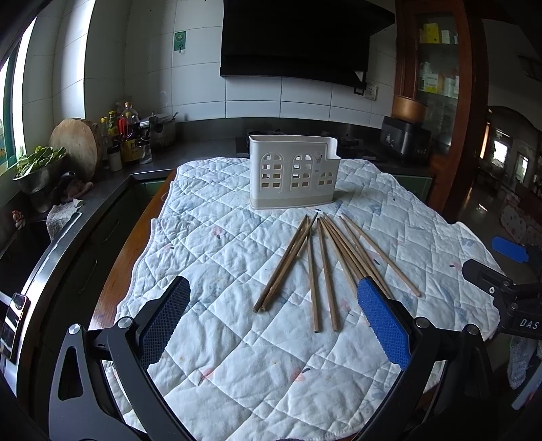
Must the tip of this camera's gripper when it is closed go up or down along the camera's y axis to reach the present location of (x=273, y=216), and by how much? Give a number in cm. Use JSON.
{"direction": "up", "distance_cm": 4.2}

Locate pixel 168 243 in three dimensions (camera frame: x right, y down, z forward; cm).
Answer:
(-18.5, 4.2, 33.5)

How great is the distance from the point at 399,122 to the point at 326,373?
1202 mm

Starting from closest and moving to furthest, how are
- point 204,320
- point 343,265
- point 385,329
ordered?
point 385,329, point 204,320, point 343,265

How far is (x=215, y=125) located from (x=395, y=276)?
1.162 metres

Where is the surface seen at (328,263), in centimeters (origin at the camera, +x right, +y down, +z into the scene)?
(8.4, 6.7, 31.0)

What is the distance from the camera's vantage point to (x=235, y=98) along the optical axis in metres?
1.055

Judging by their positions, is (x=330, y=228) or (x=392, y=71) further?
(x=392, y=71)

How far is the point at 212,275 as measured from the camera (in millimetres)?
280

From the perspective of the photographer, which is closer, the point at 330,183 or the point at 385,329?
the point at 385,329

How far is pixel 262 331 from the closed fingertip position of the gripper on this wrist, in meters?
0.125

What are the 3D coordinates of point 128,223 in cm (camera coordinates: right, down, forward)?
(-54.5, 1.3, 65.3)

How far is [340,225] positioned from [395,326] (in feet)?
1.134

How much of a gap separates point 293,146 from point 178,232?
0.266m

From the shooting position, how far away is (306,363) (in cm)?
17.9

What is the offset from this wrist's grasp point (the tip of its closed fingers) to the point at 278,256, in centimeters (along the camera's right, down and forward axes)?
(0.8, 2.2, 18.9)

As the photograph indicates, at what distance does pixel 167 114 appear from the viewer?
3.122 ft

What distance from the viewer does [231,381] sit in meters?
0.159

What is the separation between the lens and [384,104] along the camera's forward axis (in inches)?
46.72

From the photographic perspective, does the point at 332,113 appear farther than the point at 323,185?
Yes

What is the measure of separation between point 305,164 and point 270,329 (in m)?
0.307

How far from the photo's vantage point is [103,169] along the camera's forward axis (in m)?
0.688

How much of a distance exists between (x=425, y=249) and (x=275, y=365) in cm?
35.6

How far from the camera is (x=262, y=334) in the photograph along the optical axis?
210 millimetres

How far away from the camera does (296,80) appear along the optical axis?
41.16 inches

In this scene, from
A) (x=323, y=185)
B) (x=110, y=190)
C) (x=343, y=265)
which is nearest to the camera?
(x=343, y=265)

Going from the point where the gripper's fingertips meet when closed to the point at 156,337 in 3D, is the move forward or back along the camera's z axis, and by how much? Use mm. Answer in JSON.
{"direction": "back", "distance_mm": 64}
